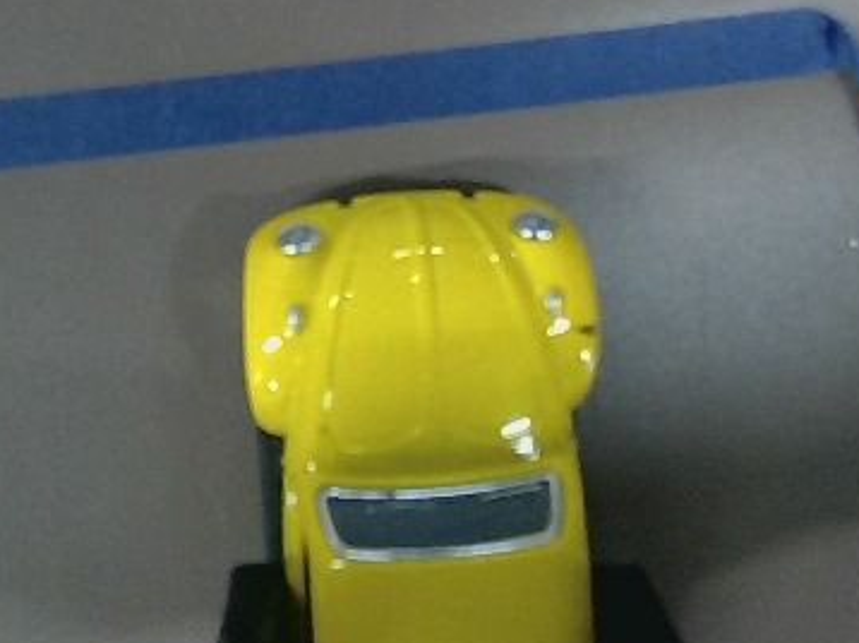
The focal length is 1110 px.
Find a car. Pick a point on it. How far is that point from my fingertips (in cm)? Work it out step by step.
Where the fingertips would meet: pixel (449, 621), depth ~ 16.0 cm
Car: pixel (423, 437), depth ~ 13.8 cm
Ahead = object depth - fingertip depth = 13.8 - 16.0 = -2.2 cm
Right of the fingertips ~ -0.5 cm
Down from the fingertips ~ -3.1 cm
Straight-line distance = sqrt(ahead**2 + right**2 + down**2) = sqrt((-2.2)**2 + (-0.5)**2 + (-3.1)**2) = 3.8 cm
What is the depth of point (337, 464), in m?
0.14
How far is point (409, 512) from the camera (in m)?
0.14
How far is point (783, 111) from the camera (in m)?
0.17
